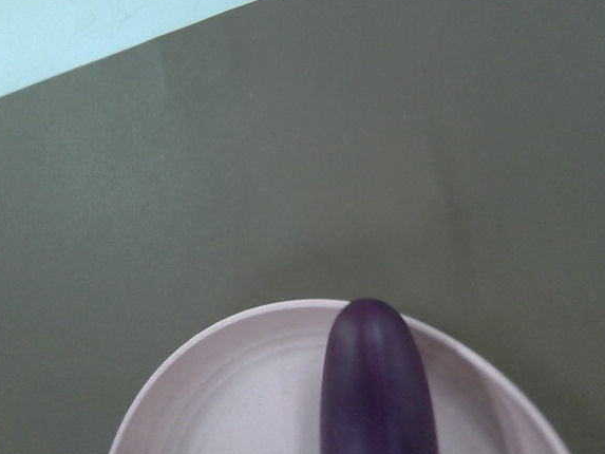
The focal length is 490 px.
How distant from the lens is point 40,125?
0.305m

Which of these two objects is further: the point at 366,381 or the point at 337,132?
the point at 337,132

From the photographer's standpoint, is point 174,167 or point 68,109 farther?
point 68,109

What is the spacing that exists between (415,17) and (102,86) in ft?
0.603

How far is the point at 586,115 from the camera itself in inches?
8.62

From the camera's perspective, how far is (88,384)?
0.271 metres

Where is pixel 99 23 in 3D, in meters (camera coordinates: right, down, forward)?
(-0.124, -0.124, 0.301)

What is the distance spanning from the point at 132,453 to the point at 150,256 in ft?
0.326

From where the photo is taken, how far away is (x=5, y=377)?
0.286 meters

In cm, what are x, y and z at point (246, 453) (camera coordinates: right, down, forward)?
(-2.6, 10.5, 22.7)

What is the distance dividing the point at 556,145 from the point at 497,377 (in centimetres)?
11.0

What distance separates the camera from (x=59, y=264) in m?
0.287

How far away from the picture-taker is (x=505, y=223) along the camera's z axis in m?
0.222

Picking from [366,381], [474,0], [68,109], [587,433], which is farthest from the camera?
[68,109]

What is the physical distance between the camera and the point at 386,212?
0.781 ft

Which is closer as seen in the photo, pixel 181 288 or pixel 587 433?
pixel 587 433

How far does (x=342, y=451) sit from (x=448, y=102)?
164 millimetres

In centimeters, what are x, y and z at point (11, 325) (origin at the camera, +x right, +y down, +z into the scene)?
(-17.2, 5.8, 29.1)

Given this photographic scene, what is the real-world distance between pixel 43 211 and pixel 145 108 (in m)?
0.088

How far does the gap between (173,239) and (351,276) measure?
100 millimetres

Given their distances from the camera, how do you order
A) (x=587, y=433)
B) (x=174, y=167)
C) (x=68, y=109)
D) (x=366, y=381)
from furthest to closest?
(x=68, y=109), (x=174, y=167), (x=587, y=433), (x=366, y=381)

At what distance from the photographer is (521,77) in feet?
0.750

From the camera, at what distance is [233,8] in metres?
0.276
